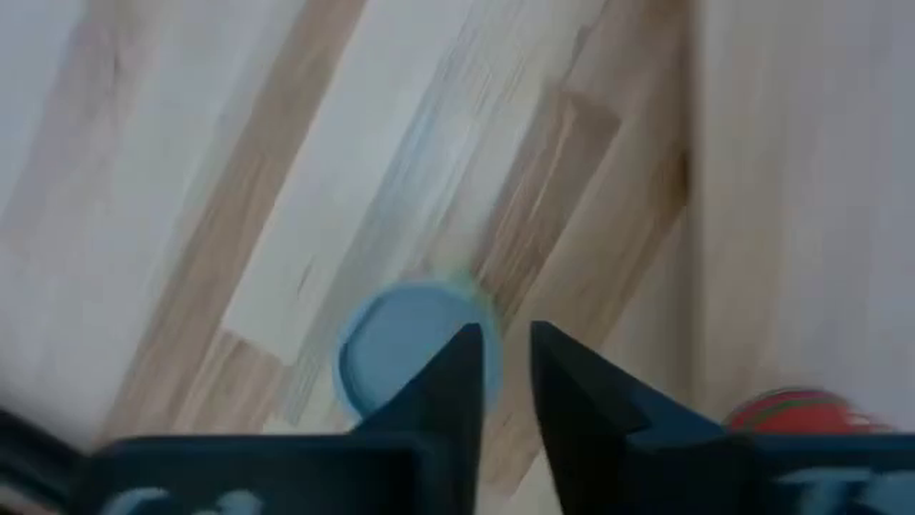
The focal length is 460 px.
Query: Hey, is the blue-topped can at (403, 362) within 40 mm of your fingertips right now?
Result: no
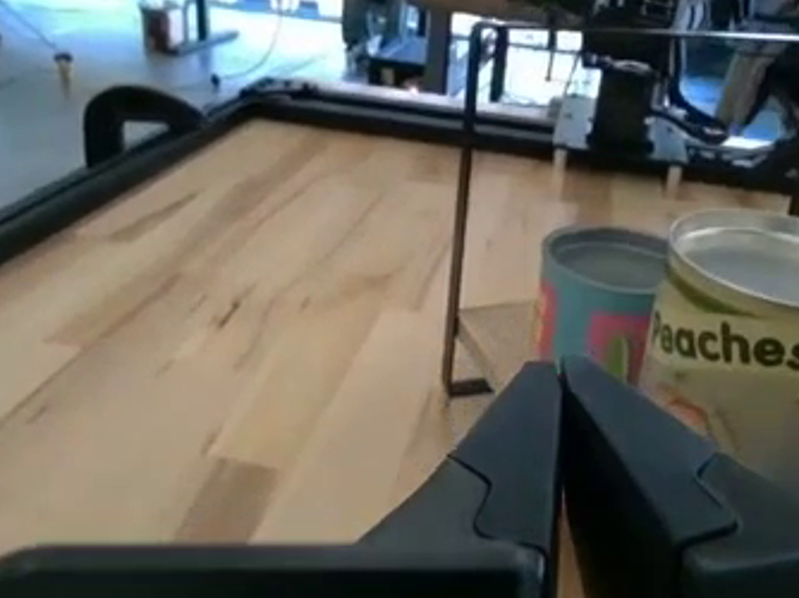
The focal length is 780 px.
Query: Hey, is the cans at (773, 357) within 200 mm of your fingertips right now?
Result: yes
